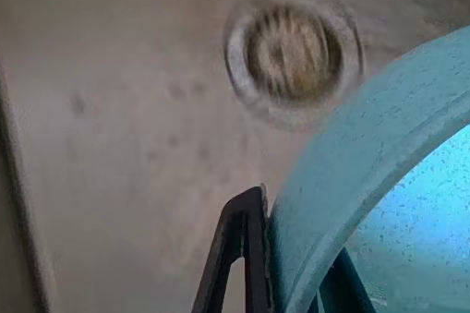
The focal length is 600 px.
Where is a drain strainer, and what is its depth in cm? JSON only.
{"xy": [294, 51], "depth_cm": 48.1}
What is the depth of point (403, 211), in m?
0.148
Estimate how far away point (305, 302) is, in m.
0.091
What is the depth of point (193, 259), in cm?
44.9
